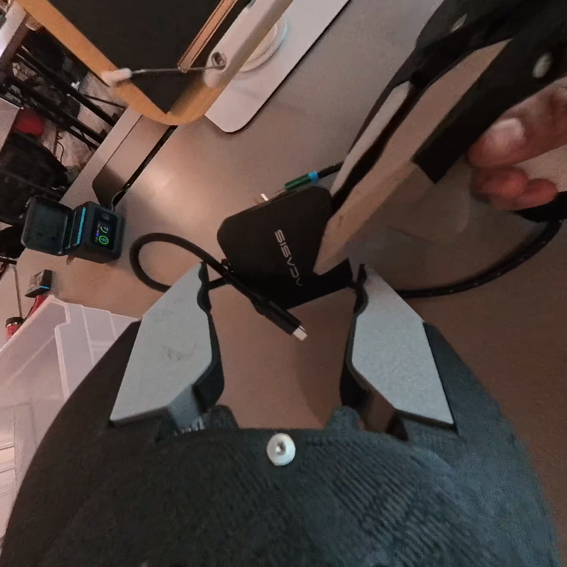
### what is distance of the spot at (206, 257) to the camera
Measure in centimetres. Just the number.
13.5

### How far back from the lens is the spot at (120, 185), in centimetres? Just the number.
40.5

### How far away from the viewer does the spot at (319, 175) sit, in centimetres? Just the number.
23.0

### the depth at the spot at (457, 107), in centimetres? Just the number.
8.0

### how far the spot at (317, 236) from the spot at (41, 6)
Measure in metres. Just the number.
0.256

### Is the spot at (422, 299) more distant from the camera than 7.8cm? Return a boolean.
True

